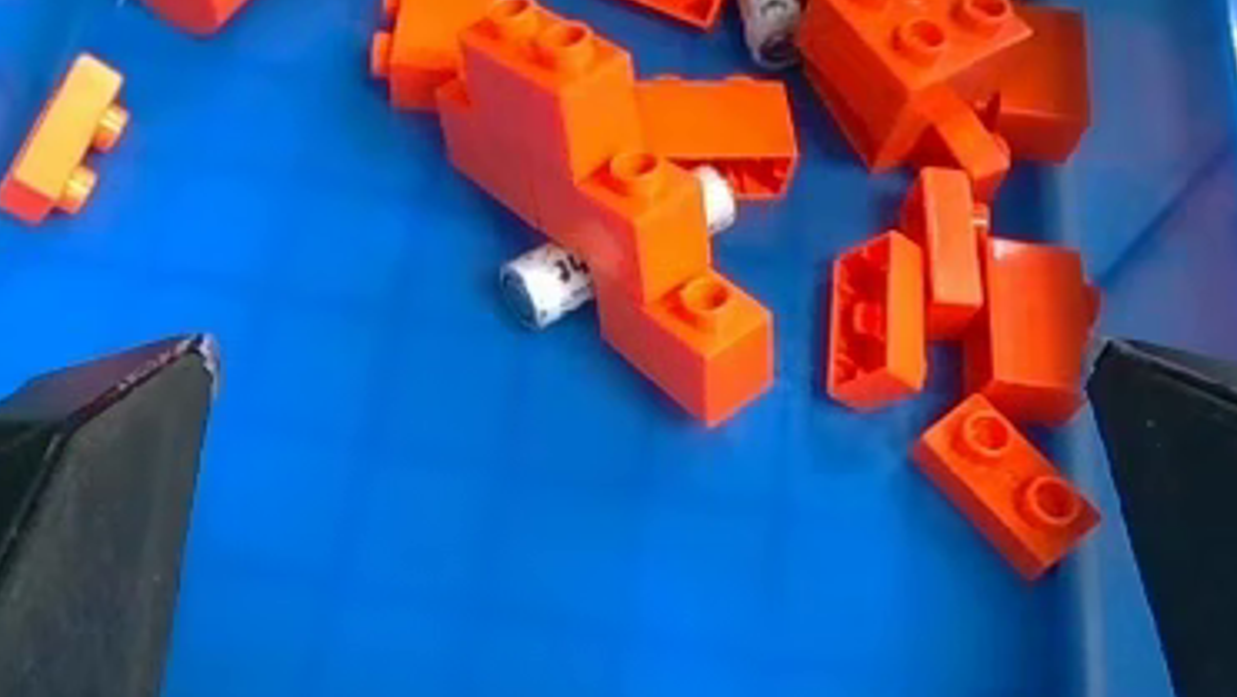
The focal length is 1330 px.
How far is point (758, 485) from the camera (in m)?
0.221
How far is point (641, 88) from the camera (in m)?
0.244
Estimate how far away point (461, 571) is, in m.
0.211
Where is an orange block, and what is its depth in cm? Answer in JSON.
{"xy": [85, 115], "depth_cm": 23.5}
